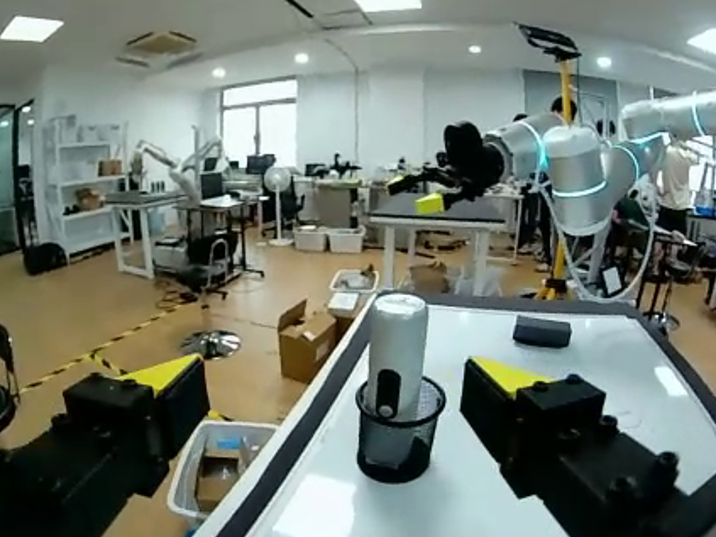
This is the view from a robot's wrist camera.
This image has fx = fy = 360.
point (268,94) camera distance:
5.50 m
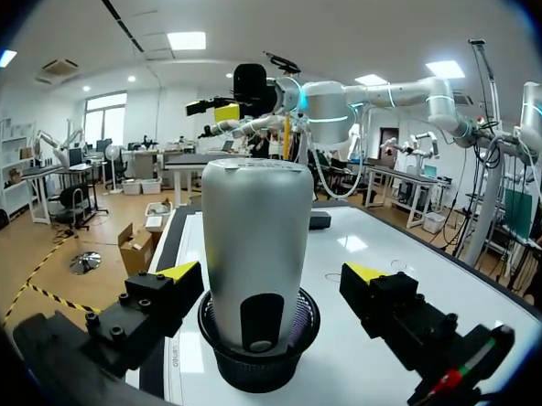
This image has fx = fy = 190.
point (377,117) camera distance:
5.04 m
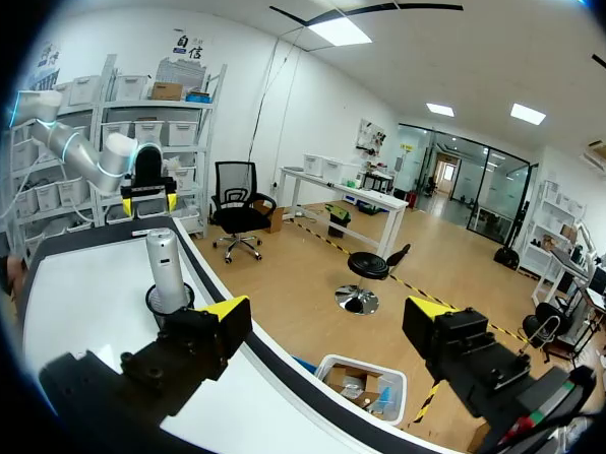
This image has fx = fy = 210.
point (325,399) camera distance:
0.26 m
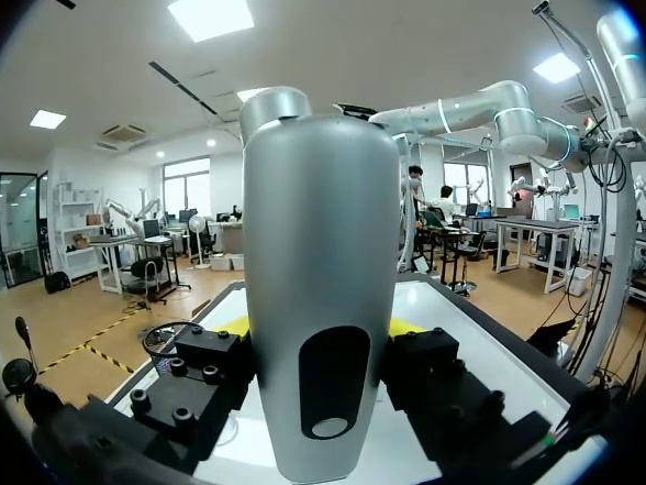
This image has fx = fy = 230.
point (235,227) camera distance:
3.97 m
